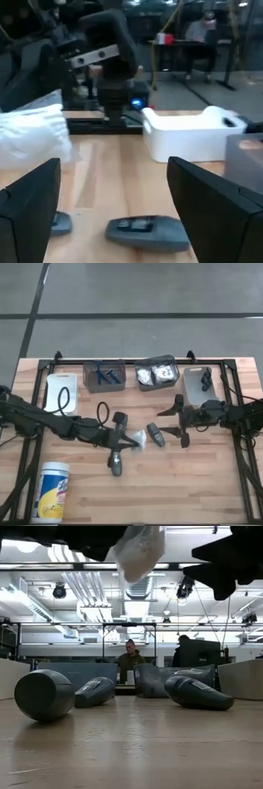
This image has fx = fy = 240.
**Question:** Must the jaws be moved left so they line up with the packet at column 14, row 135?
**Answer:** yes

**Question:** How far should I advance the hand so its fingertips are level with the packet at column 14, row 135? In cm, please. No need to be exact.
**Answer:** 5 centimetres

